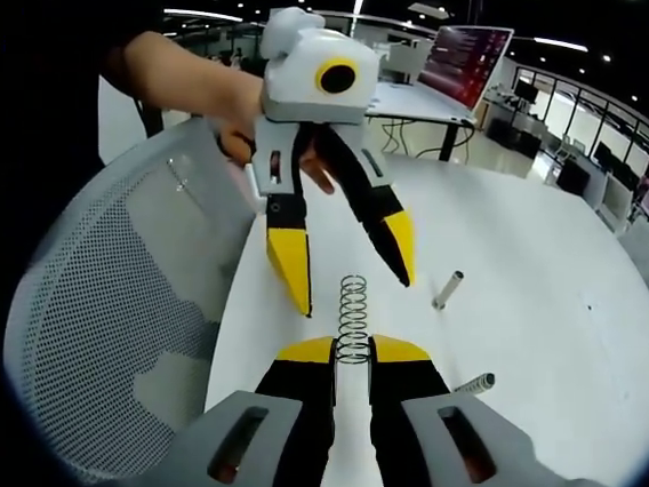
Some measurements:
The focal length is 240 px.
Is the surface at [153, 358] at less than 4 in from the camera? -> Nope
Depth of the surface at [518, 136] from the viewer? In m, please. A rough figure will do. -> 3.28 m
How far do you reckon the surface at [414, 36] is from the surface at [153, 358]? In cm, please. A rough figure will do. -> 618 cm
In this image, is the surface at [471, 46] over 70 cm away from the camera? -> Nope
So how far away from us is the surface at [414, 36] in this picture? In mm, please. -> 3612 mm
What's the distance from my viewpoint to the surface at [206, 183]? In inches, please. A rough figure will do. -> 11 in
